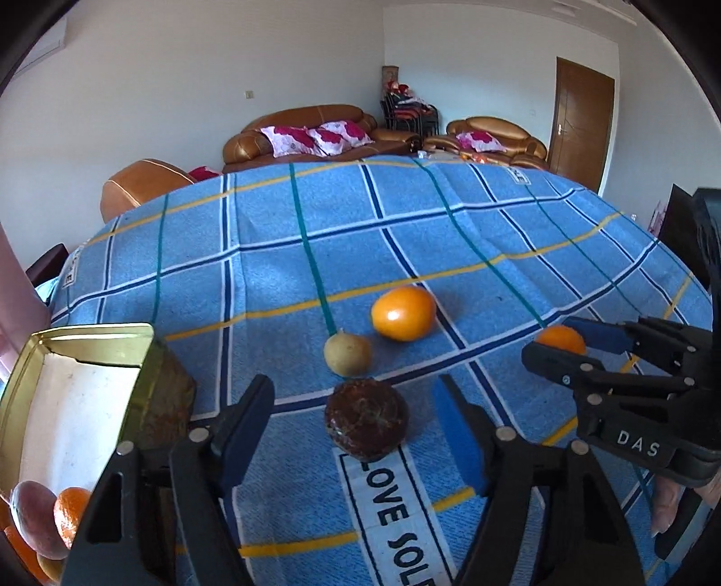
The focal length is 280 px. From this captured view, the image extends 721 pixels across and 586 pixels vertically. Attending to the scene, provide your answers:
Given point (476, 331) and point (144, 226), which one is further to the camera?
point (144, 226)

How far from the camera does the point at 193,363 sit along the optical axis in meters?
0.17

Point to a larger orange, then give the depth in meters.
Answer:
(403, 311), 0.162 meters

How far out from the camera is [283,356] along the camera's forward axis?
6.79 inches

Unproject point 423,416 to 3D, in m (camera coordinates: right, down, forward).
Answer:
(0.039, 0.059, 0.139)

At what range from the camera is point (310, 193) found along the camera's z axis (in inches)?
10.34

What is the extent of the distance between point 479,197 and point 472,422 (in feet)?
0.96

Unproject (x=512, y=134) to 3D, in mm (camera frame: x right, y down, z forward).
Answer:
(2004, -2179, 2500)

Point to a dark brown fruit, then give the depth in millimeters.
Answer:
(366,419), 117 millimeters

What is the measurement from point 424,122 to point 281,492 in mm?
4059

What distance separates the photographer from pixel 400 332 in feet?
0.54

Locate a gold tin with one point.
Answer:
(90, 342)

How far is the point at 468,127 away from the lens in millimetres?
2749

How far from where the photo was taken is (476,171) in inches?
11.87

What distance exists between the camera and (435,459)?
0.12 m

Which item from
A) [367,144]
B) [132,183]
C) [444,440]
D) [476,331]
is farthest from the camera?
[367,144]

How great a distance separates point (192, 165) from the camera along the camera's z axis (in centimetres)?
188.4

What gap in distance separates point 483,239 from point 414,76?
4417 millimetres

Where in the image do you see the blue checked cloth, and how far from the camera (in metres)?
(495, 225), 0.271 metres

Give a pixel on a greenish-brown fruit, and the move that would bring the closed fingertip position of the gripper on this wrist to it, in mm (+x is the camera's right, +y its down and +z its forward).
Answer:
[348,354], offset (-2, -10, 19)

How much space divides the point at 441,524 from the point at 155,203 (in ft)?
1.28

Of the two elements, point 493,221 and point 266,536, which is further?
point 493,221
